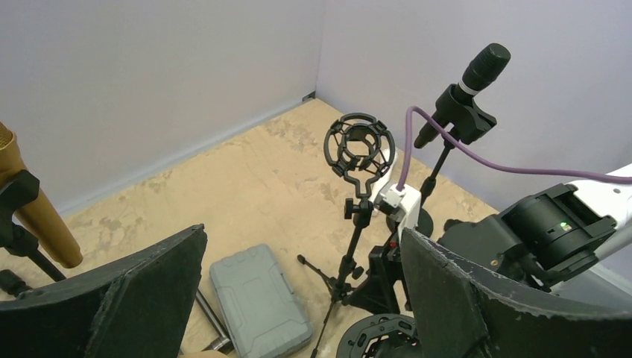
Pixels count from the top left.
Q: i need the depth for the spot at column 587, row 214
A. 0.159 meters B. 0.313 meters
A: B.
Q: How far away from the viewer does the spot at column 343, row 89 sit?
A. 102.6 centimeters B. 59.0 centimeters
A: A.
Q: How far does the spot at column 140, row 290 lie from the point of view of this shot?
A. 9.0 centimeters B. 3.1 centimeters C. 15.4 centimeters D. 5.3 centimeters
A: A.
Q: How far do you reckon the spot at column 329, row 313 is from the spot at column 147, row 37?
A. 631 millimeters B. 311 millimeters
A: A.
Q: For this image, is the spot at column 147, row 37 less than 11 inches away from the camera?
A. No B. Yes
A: A.
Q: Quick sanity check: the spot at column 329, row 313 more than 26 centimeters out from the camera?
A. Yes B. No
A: A.
